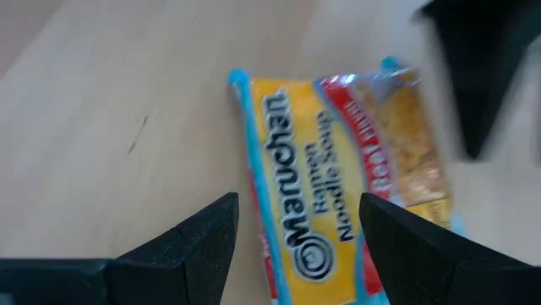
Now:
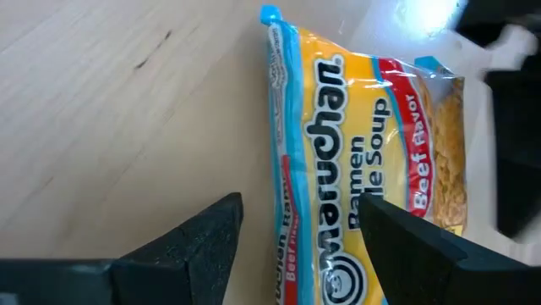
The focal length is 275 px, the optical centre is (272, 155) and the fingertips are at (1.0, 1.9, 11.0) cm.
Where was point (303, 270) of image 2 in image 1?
[272, 249]
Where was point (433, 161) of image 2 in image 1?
[387, 149]
